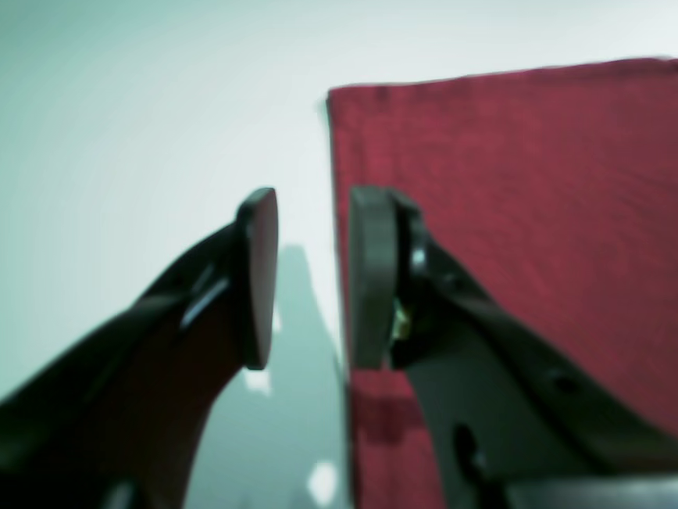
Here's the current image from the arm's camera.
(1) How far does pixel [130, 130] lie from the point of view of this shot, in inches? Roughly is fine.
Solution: 11 in.
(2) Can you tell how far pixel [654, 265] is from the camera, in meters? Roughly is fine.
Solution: 0.22 m.
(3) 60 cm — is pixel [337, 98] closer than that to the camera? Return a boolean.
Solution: True
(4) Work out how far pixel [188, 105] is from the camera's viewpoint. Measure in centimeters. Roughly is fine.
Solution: 28 cm.
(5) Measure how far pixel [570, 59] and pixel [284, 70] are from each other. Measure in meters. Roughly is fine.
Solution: 0.19 m.
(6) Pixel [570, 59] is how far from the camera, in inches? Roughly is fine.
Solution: 11 in.
